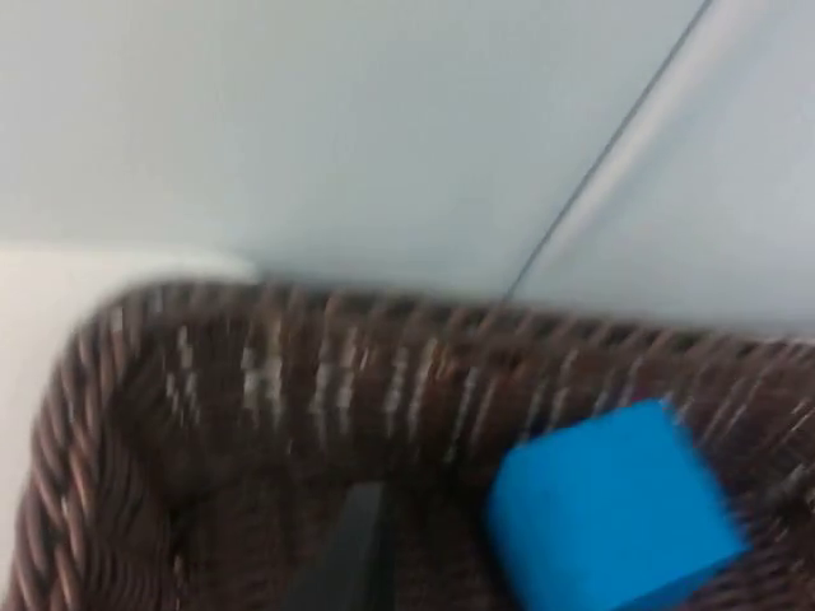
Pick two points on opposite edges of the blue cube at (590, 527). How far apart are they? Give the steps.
Physical size: about 6.8 cm
Opposite edges: (503, 567), (711, 474)
Size in pixels = sqrt((711 - 503)^2 + (567 - 474)^2) = 228 px
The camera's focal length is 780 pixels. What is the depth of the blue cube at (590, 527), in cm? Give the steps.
Depth = focal length * physical size / size in pixels = 780 * 6.8 / 228 = 23.3 cm
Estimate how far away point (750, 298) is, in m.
0.392
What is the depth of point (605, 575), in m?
0.206
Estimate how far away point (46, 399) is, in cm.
18.7
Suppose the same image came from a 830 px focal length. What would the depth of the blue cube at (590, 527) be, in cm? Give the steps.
Depth = focal length * physical size / size in pixels = 830 * 6.8 / 228 = 24.8 cm
